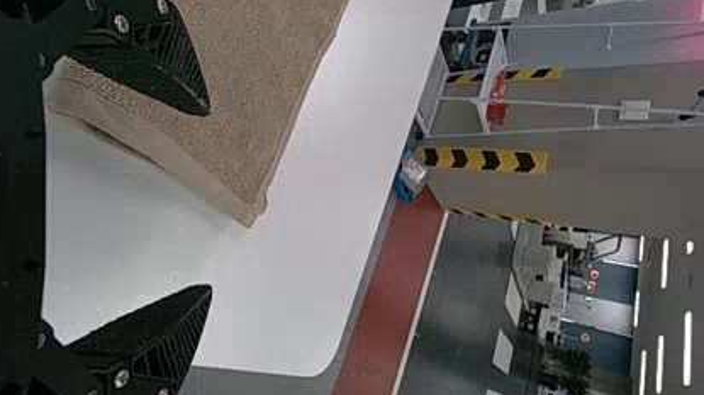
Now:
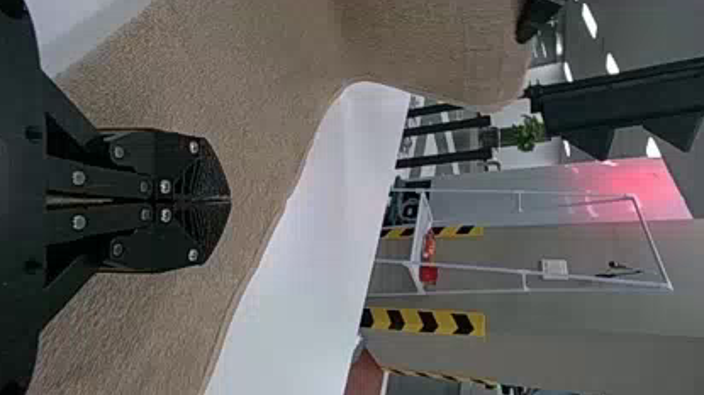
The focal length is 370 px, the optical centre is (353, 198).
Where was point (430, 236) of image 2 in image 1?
[502, 77]
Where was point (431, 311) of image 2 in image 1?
[495, 150]
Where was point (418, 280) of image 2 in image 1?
[485, 119]
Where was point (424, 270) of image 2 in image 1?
[492, 109]
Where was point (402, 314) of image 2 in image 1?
[466, 153]
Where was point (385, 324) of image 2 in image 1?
[449, 162]
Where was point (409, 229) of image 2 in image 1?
[481, 73]
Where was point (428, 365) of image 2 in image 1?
[486, 204]
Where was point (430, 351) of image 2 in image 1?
[489, 189]
